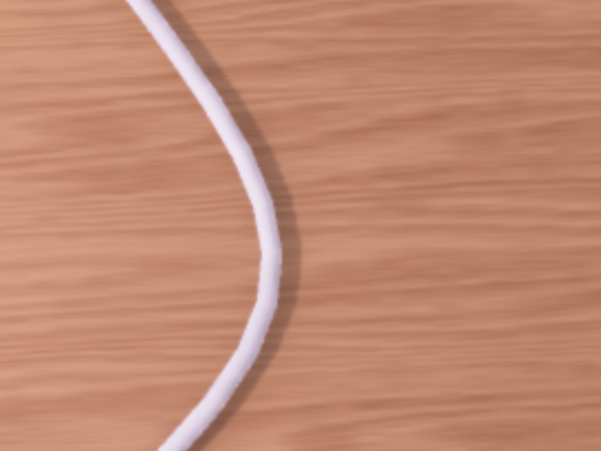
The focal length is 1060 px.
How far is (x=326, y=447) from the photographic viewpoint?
23.3cm

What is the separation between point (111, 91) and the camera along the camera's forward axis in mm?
263

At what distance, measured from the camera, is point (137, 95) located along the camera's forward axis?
0.262 m

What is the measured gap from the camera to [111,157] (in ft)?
0.847

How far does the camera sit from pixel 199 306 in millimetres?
245

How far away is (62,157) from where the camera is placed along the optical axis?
0.851 ft

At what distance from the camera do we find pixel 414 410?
0.765 feet

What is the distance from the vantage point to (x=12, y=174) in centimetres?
26.0
